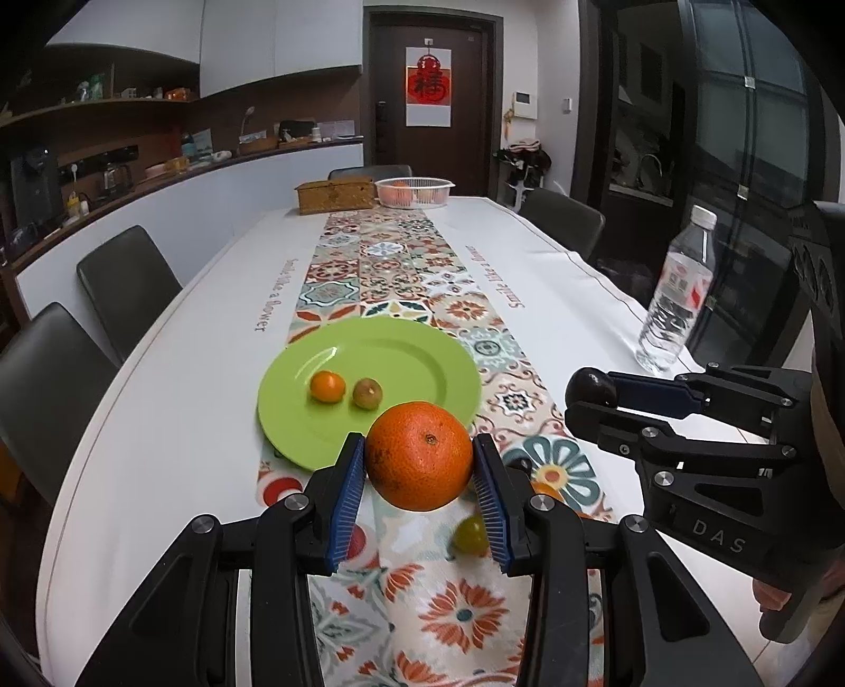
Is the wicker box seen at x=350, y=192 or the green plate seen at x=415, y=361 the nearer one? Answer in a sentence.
In this photo, of the wicker box seen at x=350, y=192 and the green plate seen at x=415, y=361, the one closer to the camera is the green plate.
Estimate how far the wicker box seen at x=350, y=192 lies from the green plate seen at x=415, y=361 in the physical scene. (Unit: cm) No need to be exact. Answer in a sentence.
The Euclidean distance from the green plate seen at x=415, y=361 to the wicker box seen at x=350, y=192 measures 81 centimeters.
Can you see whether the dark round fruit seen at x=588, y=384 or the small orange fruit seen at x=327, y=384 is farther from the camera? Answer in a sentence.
Comparing how far the dark round fruit seen at x=588, y=384 and the small orange fruit seen at x=327, y=384 are from the camera, the farther is the small orange fruit.
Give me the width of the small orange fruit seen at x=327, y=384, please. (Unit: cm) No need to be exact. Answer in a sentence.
The span of the small orange fruit seen at x=327, y=384 from edge to edge is 3 centimeters.
